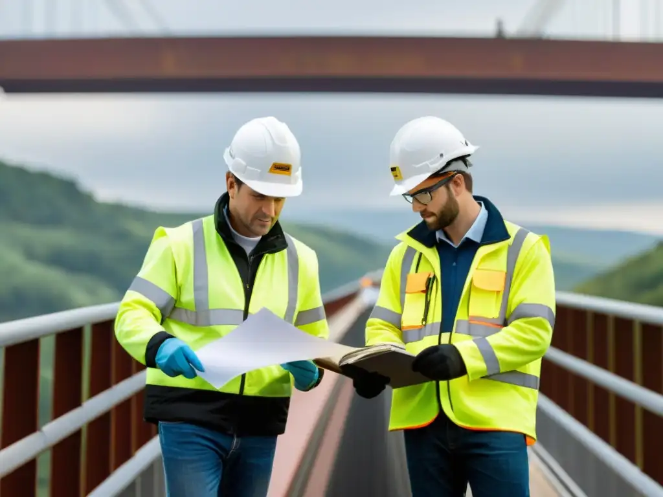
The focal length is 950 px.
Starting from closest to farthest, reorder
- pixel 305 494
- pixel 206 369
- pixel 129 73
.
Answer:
pixel 206 369 < pixel 305 494 < pixel 129 73

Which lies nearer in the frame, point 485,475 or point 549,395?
point 485,475

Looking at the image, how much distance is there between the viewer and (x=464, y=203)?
3.15 metres

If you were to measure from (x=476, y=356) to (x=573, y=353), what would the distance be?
397cm

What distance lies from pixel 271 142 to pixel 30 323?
99cm

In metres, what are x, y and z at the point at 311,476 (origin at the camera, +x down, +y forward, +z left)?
(1.50, 6.27, 0.13)

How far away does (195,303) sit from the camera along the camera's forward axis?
9.91 ft

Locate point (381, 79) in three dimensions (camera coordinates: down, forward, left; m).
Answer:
(-9.54, 54.00, -2.80)

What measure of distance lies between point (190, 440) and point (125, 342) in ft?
1.29

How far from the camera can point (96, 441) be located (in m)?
4.34

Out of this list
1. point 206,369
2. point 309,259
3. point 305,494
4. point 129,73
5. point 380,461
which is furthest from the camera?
point 129,73

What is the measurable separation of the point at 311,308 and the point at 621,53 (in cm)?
5380

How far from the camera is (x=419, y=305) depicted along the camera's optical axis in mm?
3152

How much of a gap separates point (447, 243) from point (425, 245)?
8cm

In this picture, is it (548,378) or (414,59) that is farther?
(414,59)

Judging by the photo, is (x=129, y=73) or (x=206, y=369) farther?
(x=129, y=73)

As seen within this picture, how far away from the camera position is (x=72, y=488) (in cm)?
395

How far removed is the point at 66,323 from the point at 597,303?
3.08 m

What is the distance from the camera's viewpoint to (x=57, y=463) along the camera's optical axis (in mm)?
3811

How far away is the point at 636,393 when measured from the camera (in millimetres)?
4246

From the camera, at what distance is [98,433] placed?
437cm

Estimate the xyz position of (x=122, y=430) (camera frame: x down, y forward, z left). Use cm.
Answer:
(90, 471, 103)

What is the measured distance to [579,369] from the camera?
5.61m
